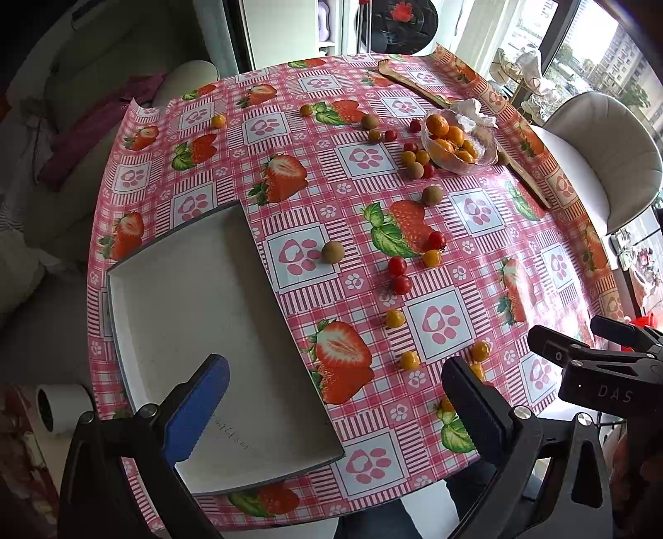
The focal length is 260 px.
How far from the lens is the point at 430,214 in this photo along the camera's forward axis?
12.24 inches

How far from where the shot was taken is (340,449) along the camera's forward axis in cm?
20.6

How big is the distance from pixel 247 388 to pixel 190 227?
0.642 feet

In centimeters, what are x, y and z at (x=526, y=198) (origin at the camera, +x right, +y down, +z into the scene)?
(33.0, -14.4, 32.9)

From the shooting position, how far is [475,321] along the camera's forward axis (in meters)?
0.271

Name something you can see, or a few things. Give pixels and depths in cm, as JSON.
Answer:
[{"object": "white rectangular tray", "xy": [174, 299], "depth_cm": 26.5}]

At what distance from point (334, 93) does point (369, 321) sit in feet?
1.377

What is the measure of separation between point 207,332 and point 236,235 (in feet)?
0.394

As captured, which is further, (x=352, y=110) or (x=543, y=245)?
(x=352, y=110)

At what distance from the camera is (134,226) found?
298 millimetres

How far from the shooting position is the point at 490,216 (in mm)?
314

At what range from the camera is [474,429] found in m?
0.075

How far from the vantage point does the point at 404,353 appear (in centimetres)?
25.0

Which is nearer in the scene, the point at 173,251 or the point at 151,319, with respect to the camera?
the point at 151,319

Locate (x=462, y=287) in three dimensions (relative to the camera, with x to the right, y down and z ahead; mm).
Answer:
(156, 5, 282)

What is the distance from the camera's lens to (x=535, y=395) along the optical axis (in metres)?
0.238

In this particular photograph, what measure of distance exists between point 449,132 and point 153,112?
2.059 ft
